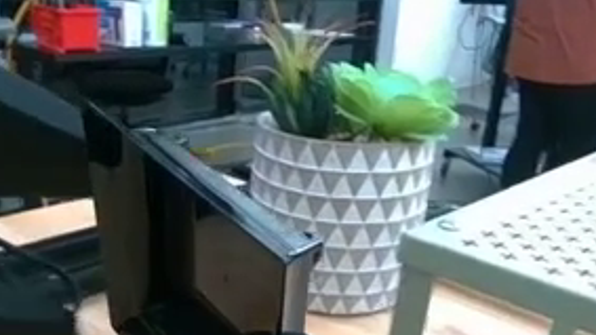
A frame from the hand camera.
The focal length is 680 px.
Question: Which has more distance from the camera: the spot at pixel (x=156, y=154) or the spot at pixel (x=394, y=51)? Format: JSON
Answer: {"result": "spot at pixel (x=394, y=51)"}

Question: Judging from the image, how far is the spot at pixel (x=66, y=163) from the spot at pixel (x=462, y=15) in inches? Format: JSON
Answer: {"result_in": 178.7}

Question: Given the spot at pixel (x=260, y=129) and the spot at pixel (x=66, y=163), return the one farther from the camera. Format: JSON
Answer: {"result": "spot at pixel (x=260, y=129)"}

Question: Looking at this photo, what's the depth of the spot at pixel (x=462, y=15) in inches? Format: JSON
Answer: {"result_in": 175.9}

Question: Which is further off, the spot at pixel (x=451, y=30) or the spot at pixel (x=344, y=308)? Format: JSON
Answer: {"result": "spot at pixel (x=451, y=30)"}

